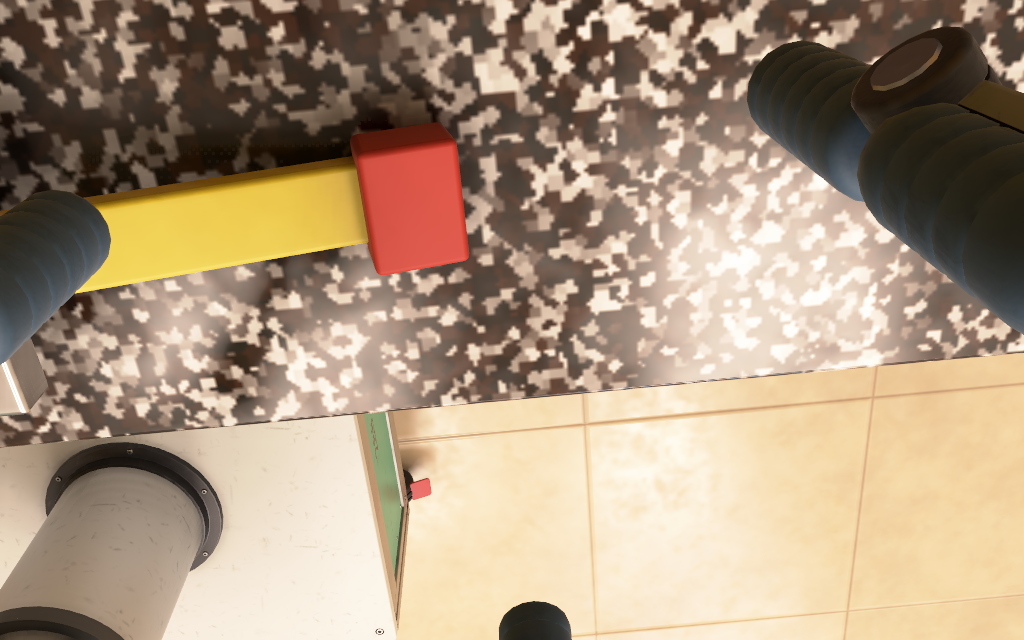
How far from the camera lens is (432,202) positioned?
0.801 ft

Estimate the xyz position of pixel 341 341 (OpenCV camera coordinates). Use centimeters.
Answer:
(-5.5, 0.7, 28.9)

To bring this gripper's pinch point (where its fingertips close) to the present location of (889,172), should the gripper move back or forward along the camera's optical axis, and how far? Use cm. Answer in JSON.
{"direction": "back", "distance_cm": 6.9}

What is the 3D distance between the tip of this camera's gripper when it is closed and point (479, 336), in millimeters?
123

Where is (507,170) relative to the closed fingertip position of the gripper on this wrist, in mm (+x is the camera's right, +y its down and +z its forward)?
(7, -49, 99)

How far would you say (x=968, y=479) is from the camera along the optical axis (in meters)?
1.466

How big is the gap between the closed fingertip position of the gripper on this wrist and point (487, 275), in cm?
11.5

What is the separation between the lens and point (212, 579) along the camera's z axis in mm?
1083

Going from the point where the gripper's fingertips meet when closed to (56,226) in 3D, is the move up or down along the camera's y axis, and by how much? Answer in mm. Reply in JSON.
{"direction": "up", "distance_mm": 19}

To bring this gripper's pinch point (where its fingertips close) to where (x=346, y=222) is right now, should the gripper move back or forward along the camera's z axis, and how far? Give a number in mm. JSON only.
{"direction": "forward", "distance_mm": 86}

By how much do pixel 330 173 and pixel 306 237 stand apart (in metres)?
0.020

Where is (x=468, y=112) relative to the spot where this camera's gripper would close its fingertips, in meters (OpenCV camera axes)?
(-0.004, -0.064, 0.090)

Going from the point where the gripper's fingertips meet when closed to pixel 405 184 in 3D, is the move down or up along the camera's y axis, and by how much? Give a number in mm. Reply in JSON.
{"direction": "up", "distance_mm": 41}

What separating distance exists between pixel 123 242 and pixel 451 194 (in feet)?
0.291

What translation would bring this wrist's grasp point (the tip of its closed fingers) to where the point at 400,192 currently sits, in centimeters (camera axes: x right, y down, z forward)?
(-2.2, -3.9, 7.4)

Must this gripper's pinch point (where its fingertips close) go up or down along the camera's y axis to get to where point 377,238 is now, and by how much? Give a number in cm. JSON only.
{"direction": "up", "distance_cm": 2.7}

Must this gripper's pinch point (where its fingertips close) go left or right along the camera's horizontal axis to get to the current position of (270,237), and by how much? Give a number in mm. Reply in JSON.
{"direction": "left", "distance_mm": 59}

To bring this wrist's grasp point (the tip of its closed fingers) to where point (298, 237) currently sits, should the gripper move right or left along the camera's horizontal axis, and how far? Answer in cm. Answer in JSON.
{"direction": "left", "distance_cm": 5.2}

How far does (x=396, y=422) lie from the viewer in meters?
1.371

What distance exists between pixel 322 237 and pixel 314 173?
1.9 cm
